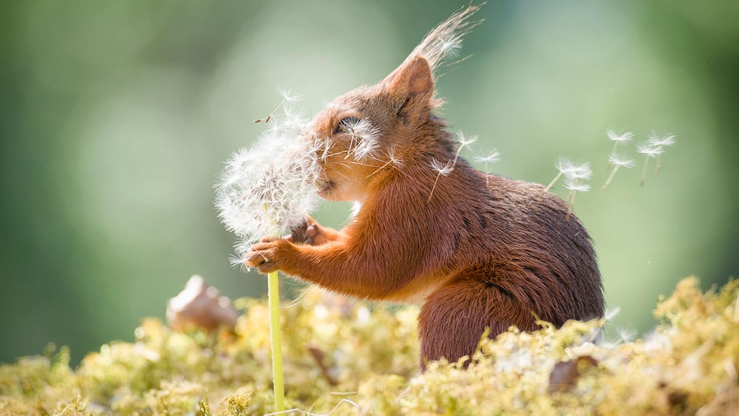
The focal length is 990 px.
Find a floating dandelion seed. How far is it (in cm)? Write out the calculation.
Location: (451, 163)
Opposite edges: (428, 201), (470, 136)
Size in pixels = √((470 − 428)² + (201 − 136)²) = 77 px
Physical size ≈ 3.2 cm
Depth = focal length × physical size / size in pixels = 990 × 3.2 / 77 = 41.1 cm
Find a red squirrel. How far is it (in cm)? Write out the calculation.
Location: (437, 222)
Opposite edges: (312, 124), (585, 319)
Size in pixels = √((585 − 312)² + (319 − 124)²) = 335 px
Physical size ≈ 13.4 cm
Depth = focal length × physical size / size in pixels = 990 × 13.4 / 335 = 39.6 cm
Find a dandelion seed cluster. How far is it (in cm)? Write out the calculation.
Location: (269, 183)
Opposite edges: (233, 261), (303, 120)
Size in pixels = √((303 − 233)² + (261 − 120)²) = 157 px
Physical size ≈ 6.4 cm
Depth = focal length × physical size / size in pixels = 990 × 6.4 / 157 = 40.4 cm
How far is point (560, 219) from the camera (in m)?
0.40
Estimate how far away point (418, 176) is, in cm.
41.1
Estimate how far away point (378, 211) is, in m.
0.41
